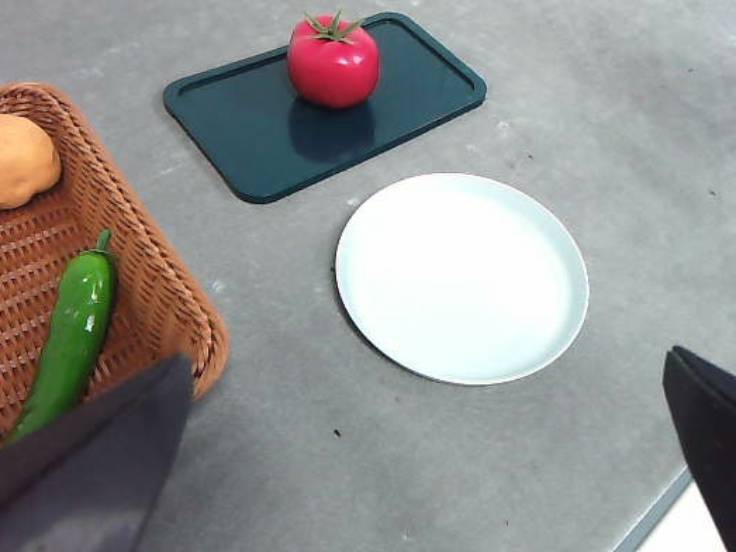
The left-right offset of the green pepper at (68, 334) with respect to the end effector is 8.3in left.
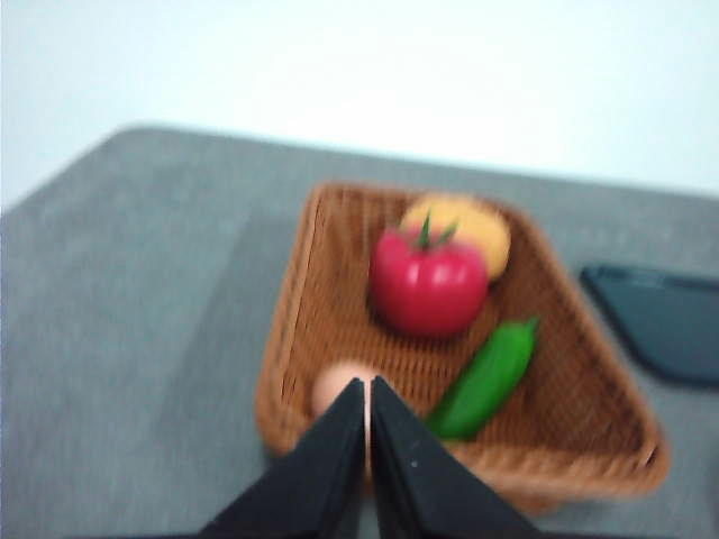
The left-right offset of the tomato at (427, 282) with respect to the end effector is 1.5in right.
